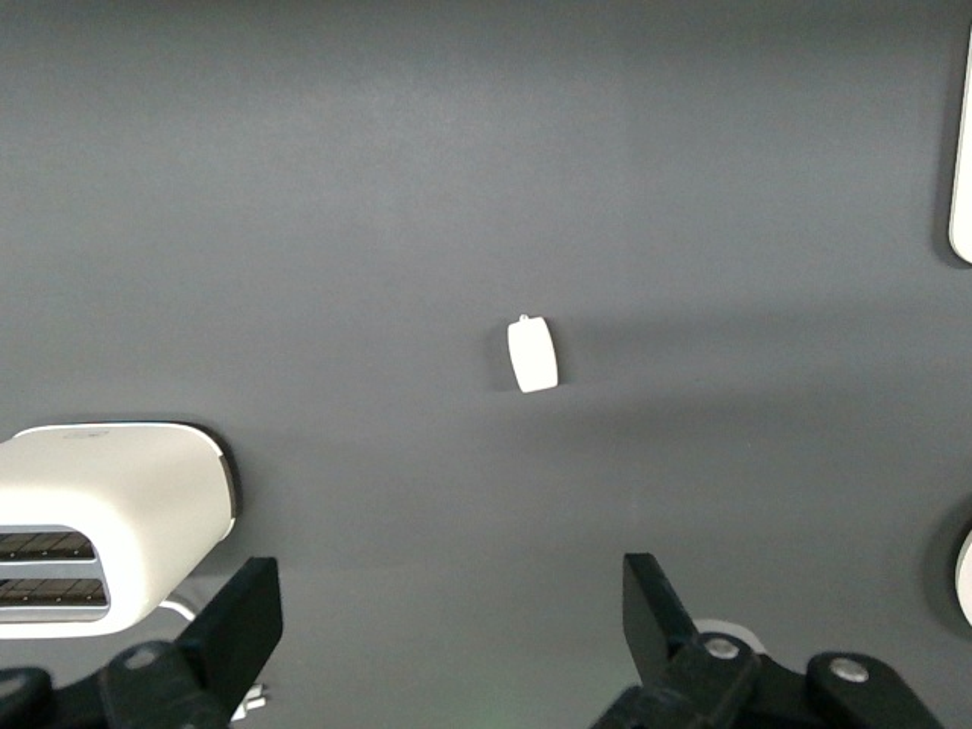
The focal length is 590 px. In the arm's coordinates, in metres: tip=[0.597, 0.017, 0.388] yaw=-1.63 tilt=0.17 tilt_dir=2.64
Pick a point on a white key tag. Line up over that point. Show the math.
White key tag: pixel (533, 354)
Spot straight below the gripper: (508, 342)
Offset right in the image ~ 0.022 m
Offset up in the image ~ -0.010 m
Image right, in the arm's axes = (cos(yaw), sin(yaw)) = (cos(-1.63), sin(-1.63)) = (-0.059, -0.998)
Image up, in the arm's axes = (-sin(yaw), cos(yaw)) = (0.998, -0.059)
Move = offset right * image right + offset up * image up = 0.022 * (-0.059, -0.998) + (-0.010) * (0.998, -0.059) = (-0.011, -0.021) m
Target = tip + move = (0.597, 0.017) + (-0.011, -0.021) = (0.586, -0.004) m
Distance to move = sqrt((-0.011)**2 + (-0.021)**2) = 0.024 m
Already lined up (within 0.02 m)? 0.024 >= 0.02, so no
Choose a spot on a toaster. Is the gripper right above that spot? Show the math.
Toaster: pixel (107, 517)
Spot straight below the gripper: (508, 342)
Offset right in the image ~ -0.296 m
Offset up in the image ~ -0.104 m
Image right, in the arm's axes = (cos(yaw), sin(yaw)) = (cos(-1.63), sin(-1.63)) = (-0.059, -0.998)
Image up, in the arm's axes = (-sin(yaw), cos(yaw)) = (0.998, -0.059)
Move = offset right * image right + offset up * image up = -0.296 * (-0.059, -0.998) + (-0.104) * (0.998, -0.059) = (-0.086, 0.302) m
Target = tip + move = (0.597, 0.017) + (-0.086, 0.302) = (0.511, 0.319) m
Distance to move = sqrt((-0.086)**2 + 0.302**2) = 0.314 m
Lined up (within 0.02 m)? 0.314 >= 0.02, so no
